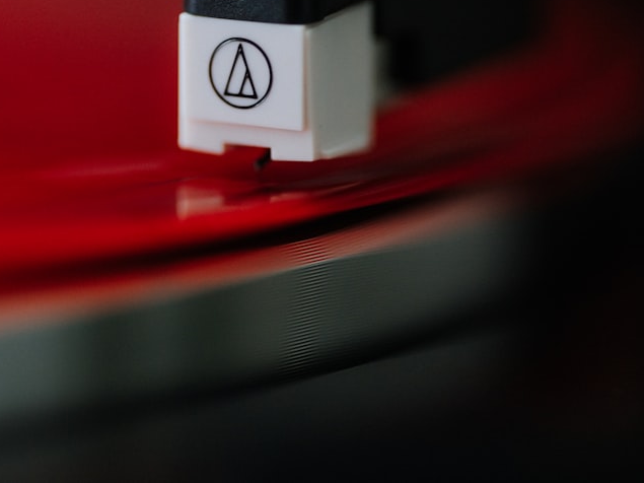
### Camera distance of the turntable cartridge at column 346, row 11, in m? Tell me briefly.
That's 0.136 m.

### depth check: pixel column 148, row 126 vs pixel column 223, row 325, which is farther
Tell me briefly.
Pixel column 148, row 126 is further away.

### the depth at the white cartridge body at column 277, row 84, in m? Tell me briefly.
0.132 m.

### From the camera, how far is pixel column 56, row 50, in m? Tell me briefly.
0.172 m or so.

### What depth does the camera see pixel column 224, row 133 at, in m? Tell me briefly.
Depth: 0.136 m.

